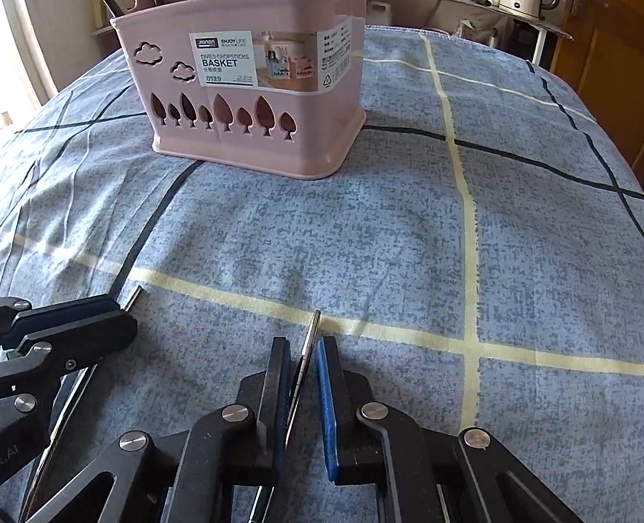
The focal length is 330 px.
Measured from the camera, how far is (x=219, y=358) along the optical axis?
124mm

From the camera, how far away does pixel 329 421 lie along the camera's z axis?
77 mm

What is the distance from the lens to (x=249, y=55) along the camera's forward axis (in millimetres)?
138

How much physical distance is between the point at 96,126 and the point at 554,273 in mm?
382

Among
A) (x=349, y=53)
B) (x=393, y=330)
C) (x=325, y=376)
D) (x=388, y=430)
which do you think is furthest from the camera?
(x=349, y=53)

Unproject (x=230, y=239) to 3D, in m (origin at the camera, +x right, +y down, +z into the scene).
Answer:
(-0.045, -0.011, 0.161)

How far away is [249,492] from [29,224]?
0.762ft

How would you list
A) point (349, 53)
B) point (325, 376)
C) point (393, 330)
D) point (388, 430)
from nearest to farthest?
point (388, 430) → point (325, 376) → point (393, 330) → point (349, 53)

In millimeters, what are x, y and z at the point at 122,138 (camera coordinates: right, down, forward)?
(-165, -105, 227)

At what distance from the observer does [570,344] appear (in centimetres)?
12.1

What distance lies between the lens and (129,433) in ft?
0.21

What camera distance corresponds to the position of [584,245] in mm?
155

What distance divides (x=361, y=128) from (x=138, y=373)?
7.98 inches

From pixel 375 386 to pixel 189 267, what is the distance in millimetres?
101

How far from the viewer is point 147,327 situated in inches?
5.15

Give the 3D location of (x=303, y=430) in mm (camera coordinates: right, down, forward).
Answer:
(-6, 60, 107)

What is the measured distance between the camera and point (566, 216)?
6.67 inches

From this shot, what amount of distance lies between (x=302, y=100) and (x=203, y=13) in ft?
0.23

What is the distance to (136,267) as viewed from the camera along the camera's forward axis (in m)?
0.15

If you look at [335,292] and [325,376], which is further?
[335,292]

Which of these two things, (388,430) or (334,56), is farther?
(334,56)

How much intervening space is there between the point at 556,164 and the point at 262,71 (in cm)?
22.3

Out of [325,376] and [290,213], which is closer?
[325,376]
